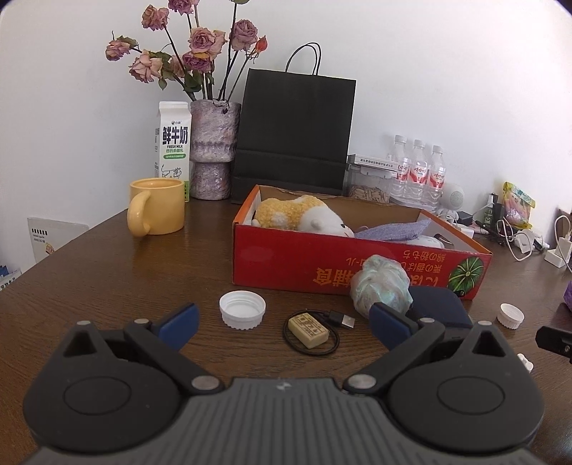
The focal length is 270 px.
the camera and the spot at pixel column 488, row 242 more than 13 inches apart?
Yes

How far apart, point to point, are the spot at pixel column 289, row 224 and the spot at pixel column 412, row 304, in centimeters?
18.8 centimeters

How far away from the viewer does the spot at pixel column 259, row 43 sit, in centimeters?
40.5 centimeters

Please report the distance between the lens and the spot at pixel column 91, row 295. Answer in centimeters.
22.3 centimeters

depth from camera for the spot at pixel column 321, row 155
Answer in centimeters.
58.4 centimeters

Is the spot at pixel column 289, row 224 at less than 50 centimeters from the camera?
Yes

